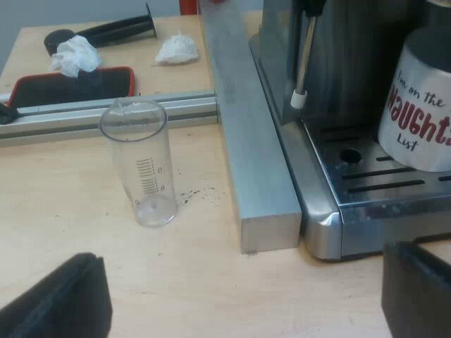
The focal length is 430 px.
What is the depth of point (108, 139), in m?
0.318
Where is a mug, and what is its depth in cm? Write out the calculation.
Position in the image: (419, 120)
Edges: (414, 32), (414, 167)
Size in the image = 167 - 32 = 135 px
Real size ≈ 11.0 cm
Depth = focal length × real size / size in the image = 430 × 11.0 / 135 = 35.0 cm
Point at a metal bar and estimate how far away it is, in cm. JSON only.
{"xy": [246, 141], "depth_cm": 40.6}
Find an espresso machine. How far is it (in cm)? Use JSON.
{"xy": [331, 84], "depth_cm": 39.1}
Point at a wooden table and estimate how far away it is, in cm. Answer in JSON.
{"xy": [63, 211], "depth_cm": 41.2}
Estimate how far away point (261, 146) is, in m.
0.400
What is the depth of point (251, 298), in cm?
34.7
